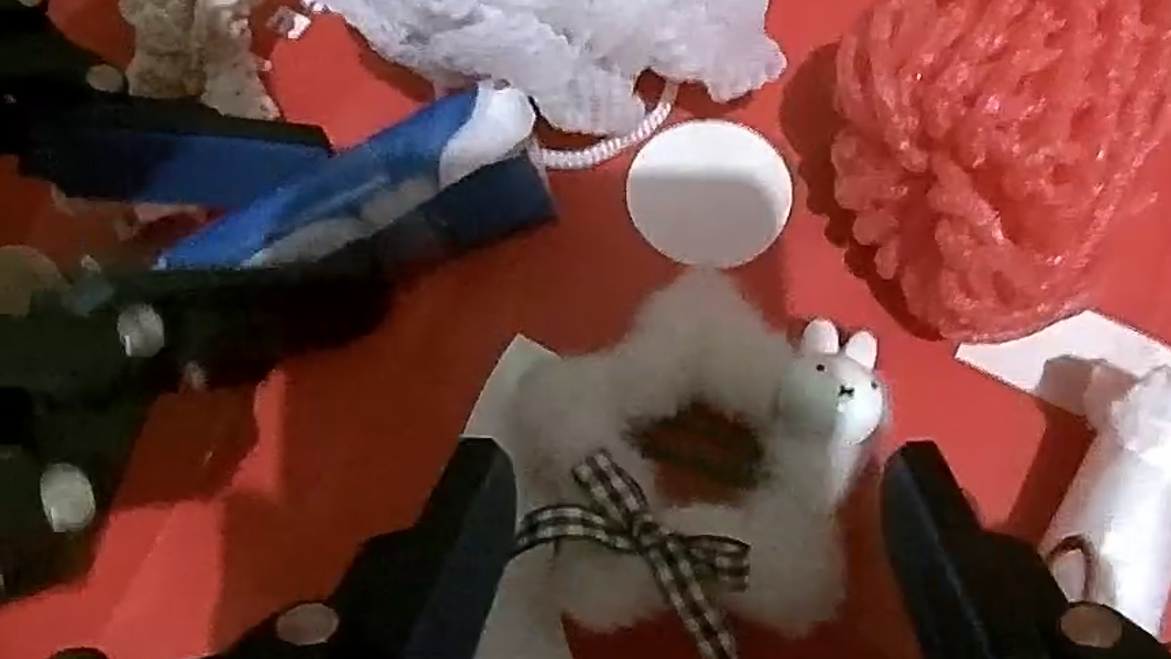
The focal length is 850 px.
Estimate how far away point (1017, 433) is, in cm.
13.9
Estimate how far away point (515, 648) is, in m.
0.126
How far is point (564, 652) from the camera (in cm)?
12.5
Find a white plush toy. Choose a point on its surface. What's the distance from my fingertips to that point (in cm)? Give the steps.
Where the fingertips would meet: at (698, 478), depth: about 12.9 cm
White plush toy: at (816, 400), depth: about 12.4 cm
Ahead = object depth - fingertip depth = 12.4 - 12.9 = -0.5 cm
Right of the fingertips: about 1.8 cm
Down from the fingertips: about -1.3 cm
Total distance = sqrt(ahead^2 + right^2 + down^2) = sqrt((-0.5)^2 + 1.8^2 + (-1.3)^2) = 2.3 cm
